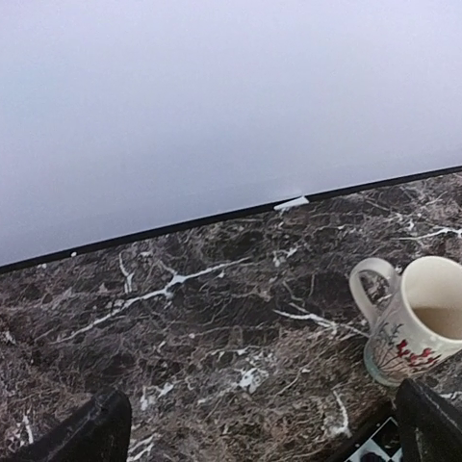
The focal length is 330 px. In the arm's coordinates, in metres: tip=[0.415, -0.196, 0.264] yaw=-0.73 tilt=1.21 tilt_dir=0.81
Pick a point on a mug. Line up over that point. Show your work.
Mug: pixel (436, 310)
Spot straight below the gripper: below the picture
Offset right in the picture ≈ 0.196 m
Offset up in the picture ≈ 0.132 m
Picture right, in the arm's axes = (cos(yaw), sin(yaw)) = (cos(-0.73), sin(-0.73)) = (0.745, -0.667)
Picture up, in the arm's axes = (-sin(yaw), cos(yaw)) = (0.667, 0.745)
Move = offset right * picture right + offset up * picture up = 0.196 * (0.745, -0.667) + 0.132 * (0.667, 0.745) = (0.234, -0.032) m
Goal = tip + move = (0.415, -0.196) + (0.234, -0.032) = (0.649, -0.228) m
Distance to move = sqrt(0.234^2 + (-0.032)^2) = 0.236 m
Already lined up (within 0.02 m)? 0.236 >= 0.02, so no
